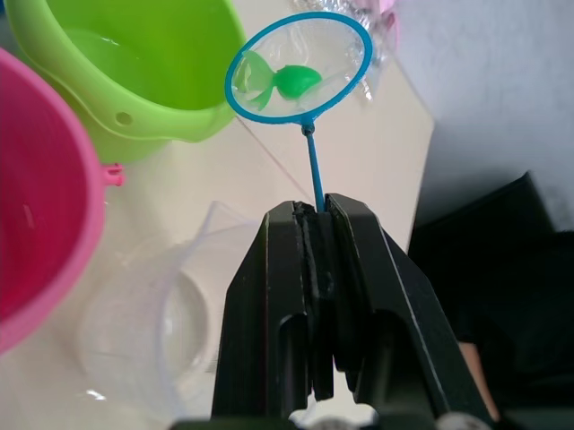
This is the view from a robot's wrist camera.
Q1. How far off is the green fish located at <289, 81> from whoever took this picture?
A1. 17.1 centimeters

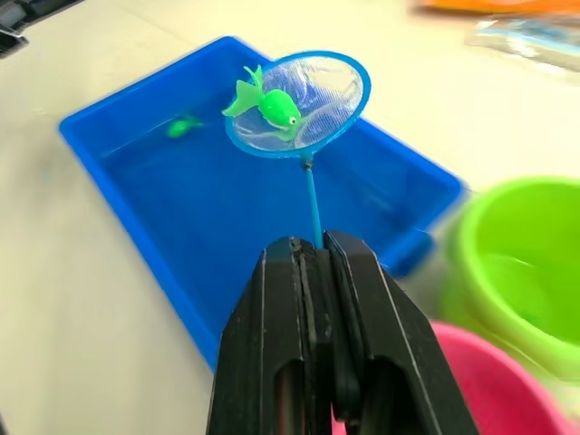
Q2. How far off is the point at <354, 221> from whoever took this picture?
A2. 27.2 centimeters

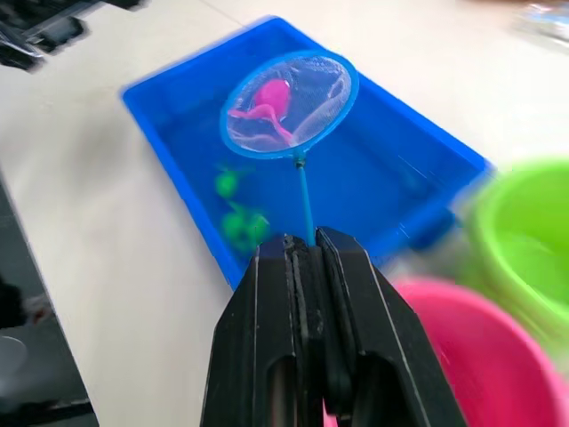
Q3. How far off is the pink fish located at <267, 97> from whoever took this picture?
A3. 18.9 centimeters

